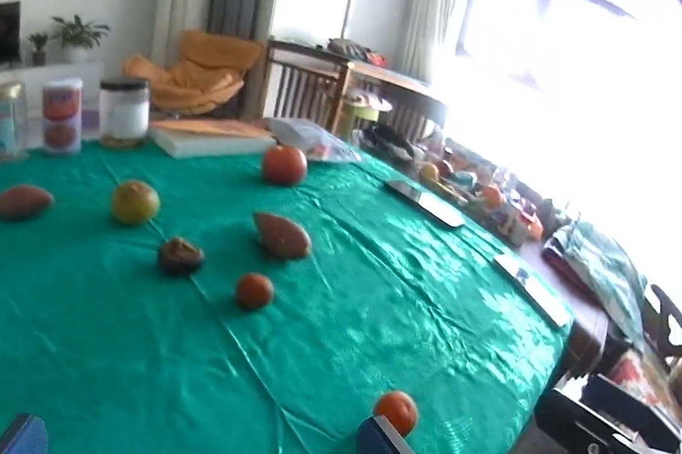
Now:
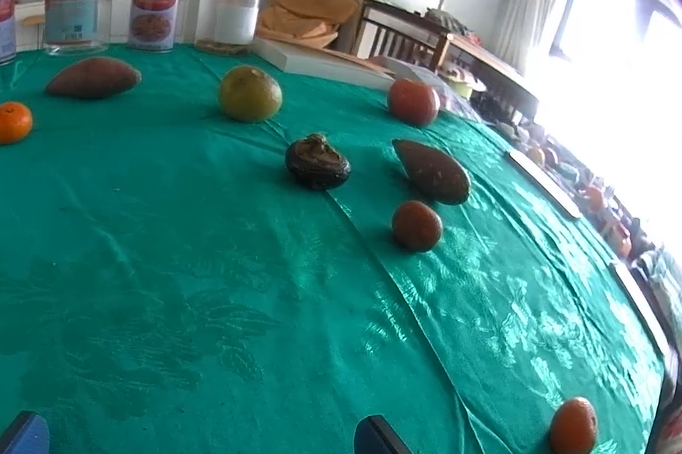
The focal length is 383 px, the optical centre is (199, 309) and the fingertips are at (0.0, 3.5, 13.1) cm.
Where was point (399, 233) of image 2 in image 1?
[240, 299]
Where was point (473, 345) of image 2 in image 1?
[298, 368]
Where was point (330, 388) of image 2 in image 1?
[179, 410]
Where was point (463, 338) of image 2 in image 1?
[288, 365]
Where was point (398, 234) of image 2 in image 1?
[240, 299]
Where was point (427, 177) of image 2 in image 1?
[274, 245]
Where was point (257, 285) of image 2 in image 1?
[136, 355]
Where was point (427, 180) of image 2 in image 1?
[275, 247]
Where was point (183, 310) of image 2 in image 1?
[91, 377]
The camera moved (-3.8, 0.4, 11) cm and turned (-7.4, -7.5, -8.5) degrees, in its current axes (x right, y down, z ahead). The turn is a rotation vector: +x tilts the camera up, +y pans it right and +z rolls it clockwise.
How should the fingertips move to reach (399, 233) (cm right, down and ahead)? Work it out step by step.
In image 1: (240, 299)
Lens distortion: too large to triangulate
Estimated depth: about 19.9 cm
Right of the camera: about 11.6 cm
Down from the camera: about -4.5 cm
Offset = (right, down, depth) - fingertips = (11.6, -4.5, 19.9) - (0.0, 3.5, 13.1) = (11.6, -8.0, 6.8) cm
Between the fingers? no
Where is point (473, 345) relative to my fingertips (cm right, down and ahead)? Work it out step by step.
In image 1: (298, 368)
Lens distortion: too large to triangulate
Estimated depth: about 16.3 cm
Right of the camera: about 14.4 cm
Down from the camera: about 1.9 cm
Offset = (right, down, depth) - fingertips = (14.4, 1.9, 16.3) - (0.0, 3.5, 13.1) = (14.4, -1.6, 3.2) cm
Between the fingers? no
